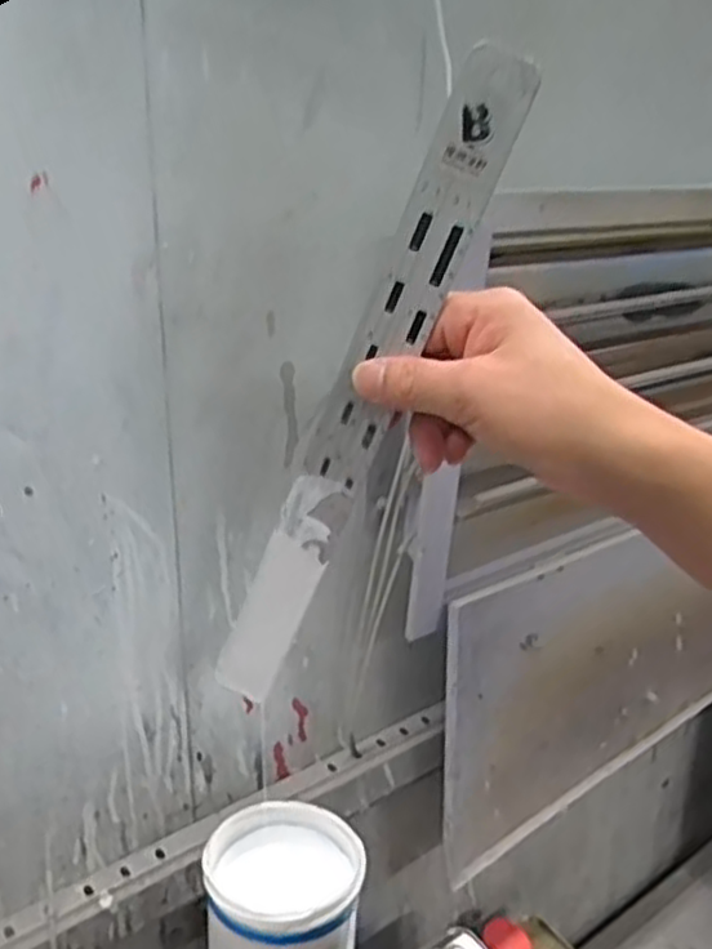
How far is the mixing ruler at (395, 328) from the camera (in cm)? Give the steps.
Edge pixels: (512, 53), (241, 698)
Real size: about 33.7 cm
Size in pixels = sqrt((512 - 241)^2 + (698 - 53)^2) = 700 px
Focal length: about 860 px
Depth = focal length * real size / size in pixels = 860 * 33.7 / 700 = 41.4 cm
